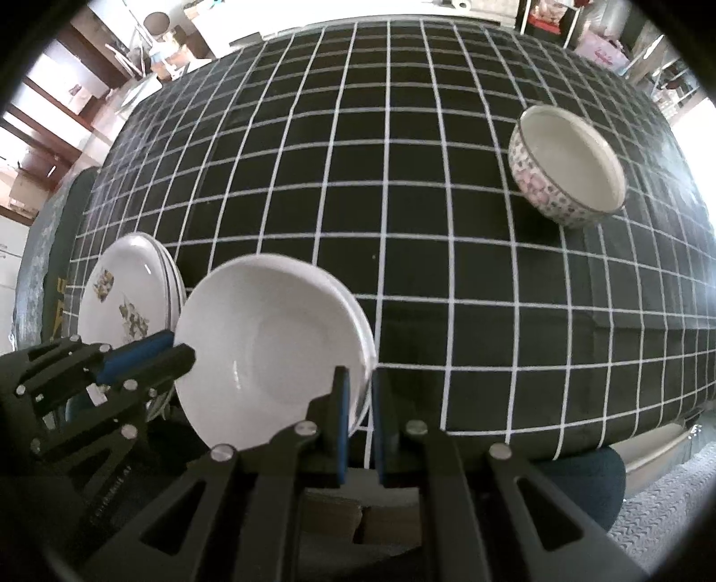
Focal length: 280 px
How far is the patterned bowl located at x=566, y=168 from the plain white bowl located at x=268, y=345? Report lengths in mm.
about 258 millimeters

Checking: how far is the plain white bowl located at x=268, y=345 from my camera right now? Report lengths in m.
about 0.162 meters

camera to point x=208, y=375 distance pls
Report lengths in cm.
about 14.6 centimeters

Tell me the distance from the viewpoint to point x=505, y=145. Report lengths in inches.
about 7.9 inches

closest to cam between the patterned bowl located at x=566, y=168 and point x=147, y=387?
point x=147, y=387

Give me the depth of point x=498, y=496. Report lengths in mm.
about 50 millimeters

